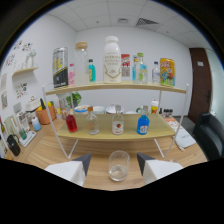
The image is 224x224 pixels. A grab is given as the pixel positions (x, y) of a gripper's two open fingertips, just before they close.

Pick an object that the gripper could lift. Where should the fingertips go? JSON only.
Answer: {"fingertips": [[105, 163], [132, 163]]}

